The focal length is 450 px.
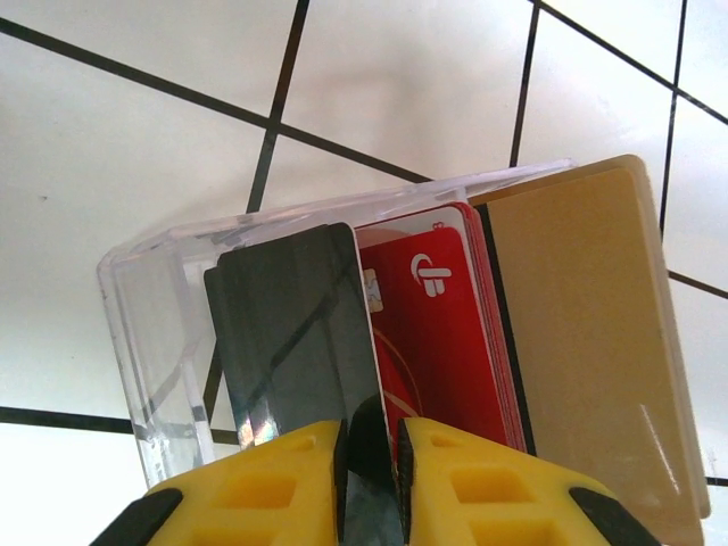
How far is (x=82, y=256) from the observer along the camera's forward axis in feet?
0.408

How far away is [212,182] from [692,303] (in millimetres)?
246

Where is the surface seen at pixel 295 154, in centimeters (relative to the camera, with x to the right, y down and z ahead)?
(-2.3, -4.2, 15.1)

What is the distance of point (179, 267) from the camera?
13.4 centimetres

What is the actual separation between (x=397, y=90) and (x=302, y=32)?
4.0 cm

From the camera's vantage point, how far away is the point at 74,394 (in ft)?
0.400

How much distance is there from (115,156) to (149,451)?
0.281 feet

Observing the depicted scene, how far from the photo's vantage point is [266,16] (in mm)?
149

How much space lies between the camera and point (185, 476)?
2.71 inches

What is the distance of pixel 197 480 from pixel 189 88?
0.117m

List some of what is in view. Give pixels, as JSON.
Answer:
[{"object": "clear box", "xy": [147, 341]}, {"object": "dark grey card", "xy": [290, 330]}, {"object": "red cards", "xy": [439, 375]}, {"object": "tan card", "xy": [580, 330]}, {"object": "credit cards", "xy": [455, 319]}]

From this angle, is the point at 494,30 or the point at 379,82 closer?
the point at 379,82

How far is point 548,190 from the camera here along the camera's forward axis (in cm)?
9.9

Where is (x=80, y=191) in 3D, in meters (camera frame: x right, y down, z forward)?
(-0.079, -0.024, 0.125)

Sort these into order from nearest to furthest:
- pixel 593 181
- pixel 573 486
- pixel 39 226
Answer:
1. pixel 573 486
2. pixel 593 181
3. pixel 39 226

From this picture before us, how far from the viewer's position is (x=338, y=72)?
6.25 inches

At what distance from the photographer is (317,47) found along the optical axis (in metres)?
0.156

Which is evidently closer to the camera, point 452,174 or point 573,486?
point 573,486
